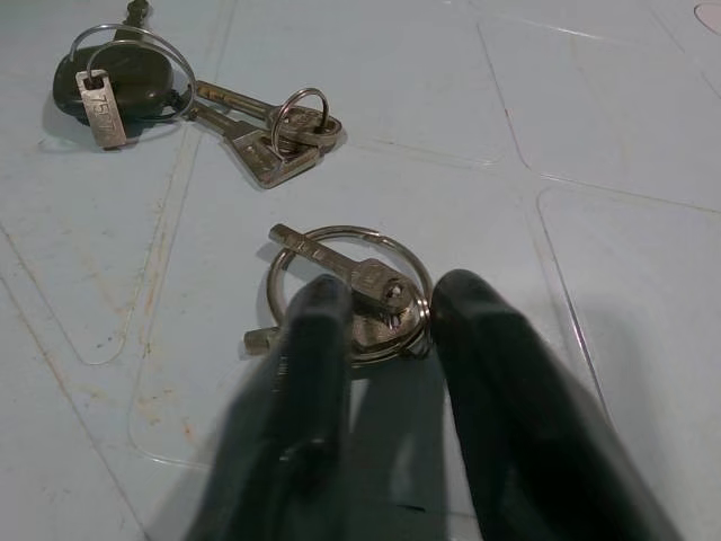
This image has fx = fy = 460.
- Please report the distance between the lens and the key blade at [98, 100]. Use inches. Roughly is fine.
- 5 in.
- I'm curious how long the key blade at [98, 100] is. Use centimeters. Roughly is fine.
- 2 cm or so.
